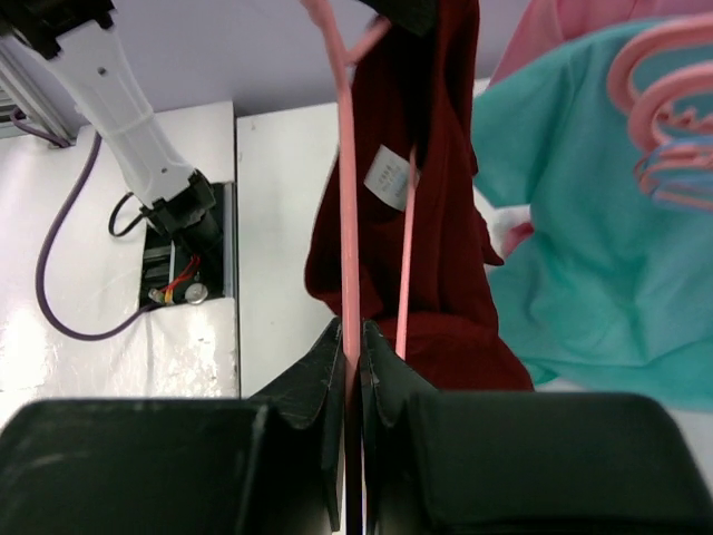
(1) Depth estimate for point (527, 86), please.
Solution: ~37.1 centimetres
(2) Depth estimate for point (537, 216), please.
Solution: ~48.9 centimetres
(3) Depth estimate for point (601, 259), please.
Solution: ~48.5 centimetres
